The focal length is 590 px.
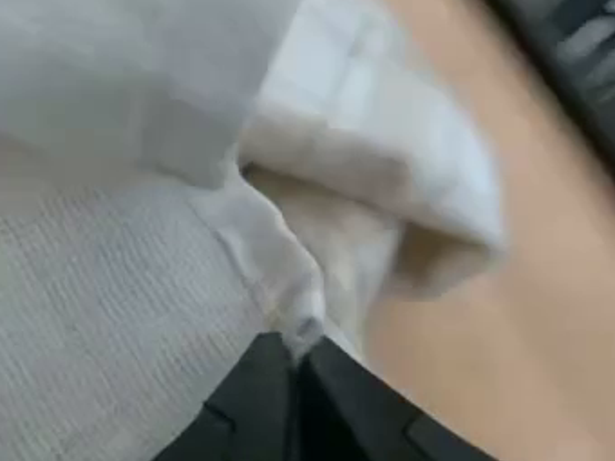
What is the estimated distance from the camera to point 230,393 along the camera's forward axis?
77 millimetres

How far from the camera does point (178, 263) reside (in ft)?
0.432

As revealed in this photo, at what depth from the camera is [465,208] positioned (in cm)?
19.3

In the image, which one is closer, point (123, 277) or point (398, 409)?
point (398, 409)

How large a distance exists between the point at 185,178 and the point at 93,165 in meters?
0.022

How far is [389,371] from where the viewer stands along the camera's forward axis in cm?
23.0

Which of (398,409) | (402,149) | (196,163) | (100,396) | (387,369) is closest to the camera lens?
(398,409)

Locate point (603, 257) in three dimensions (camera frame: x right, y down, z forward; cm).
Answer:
(16.7, 1.6, 35.4)

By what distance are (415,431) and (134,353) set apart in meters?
0.073

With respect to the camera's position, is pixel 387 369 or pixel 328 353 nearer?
pixel 328 353

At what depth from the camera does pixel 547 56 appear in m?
0.426

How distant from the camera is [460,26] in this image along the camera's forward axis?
417mm

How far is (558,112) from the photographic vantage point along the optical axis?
0.421 m

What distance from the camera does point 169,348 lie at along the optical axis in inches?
4.88

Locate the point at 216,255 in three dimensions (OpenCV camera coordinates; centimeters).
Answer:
(-2.1, 0.6, 13.4)

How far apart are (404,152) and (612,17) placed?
9.123 feet

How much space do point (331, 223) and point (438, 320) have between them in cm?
10.2

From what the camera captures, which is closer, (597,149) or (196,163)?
(196,163)

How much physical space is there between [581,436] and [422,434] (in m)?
0.235

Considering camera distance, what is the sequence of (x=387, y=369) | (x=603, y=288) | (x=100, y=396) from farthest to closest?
(x=603, y=288)
(x=387, y=369)
(x=100, y=396)

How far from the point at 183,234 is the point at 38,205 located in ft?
0.112

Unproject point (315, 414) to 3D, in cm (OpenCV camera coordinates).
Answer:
(0.1, 2.7, 8.6)

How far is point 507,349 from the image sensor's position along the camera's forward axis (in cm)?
27.2
